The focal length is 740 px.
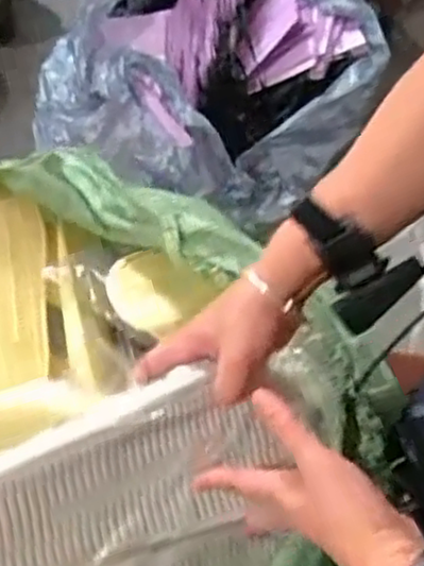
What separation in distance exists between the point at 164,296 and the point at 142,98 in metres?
0.829

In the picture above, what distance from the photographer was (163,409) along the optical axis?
1.727 ft

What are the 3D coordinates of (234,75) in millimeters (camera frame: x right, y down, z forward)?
(47, -440, 1561)

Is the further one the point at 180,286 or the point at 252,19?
the point at 252,19

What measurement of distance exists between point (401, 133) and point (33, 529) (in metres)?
0.360

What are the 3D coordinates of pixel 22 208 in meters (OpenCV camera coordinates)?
(-0.209, -0.082, 0.809)

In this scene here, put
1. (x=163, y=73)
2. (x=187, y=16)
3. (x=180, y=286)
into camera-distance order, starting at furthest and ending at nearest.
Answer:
1. (x=187, y=16)
2. (x=163, y=73)
3. (x=180, y=286)

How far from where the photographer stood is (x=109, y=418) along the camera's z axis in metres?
0.509

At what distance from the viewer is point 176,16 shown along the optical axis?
1589mm

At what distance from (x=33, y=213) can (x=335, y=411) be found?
0.408 metres

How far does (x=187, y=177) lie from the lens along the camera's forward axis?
1515mm

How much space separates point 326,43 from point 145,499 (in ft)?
4.130

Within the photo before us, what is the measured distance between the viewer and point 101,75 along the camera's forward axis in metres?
1.463

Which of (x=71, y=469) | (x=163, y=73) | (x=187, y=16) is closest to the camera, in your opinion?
(x=71, y=469)

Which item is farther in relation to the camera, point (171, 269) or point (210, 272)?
point (171, 269)

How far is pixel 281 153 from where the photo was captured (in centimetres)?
156.7

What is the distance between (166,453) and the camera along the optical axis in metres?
0.537

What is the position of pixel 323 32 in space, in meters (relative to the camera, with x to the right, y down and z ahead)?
(0.237, -0.534, 1.569)

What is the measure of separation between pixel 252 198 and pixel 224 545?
108.1 cm

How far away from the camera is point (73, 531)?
1.685ft

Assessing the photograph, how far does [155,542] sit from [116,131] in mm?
1004

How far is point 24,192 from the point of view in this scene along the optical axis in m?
0.812
